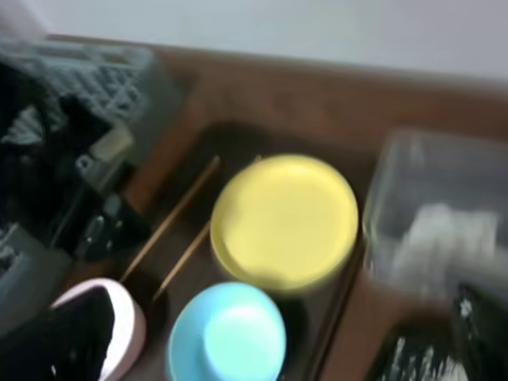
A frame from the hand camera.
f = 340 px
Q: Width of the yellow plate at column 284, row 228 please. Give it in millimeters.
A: ~184 mm
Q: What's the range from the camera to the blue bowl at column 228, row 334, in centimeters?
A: ~38.0 cm
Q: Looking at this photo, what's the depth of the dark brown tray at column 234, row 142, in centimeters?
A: ~53.4 cm
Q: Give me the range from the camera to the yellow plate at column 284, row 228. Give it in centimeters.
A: ~43.7 cm
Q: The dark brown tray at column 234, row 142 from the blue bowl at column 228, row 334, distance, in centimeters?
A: ~28.1 cm
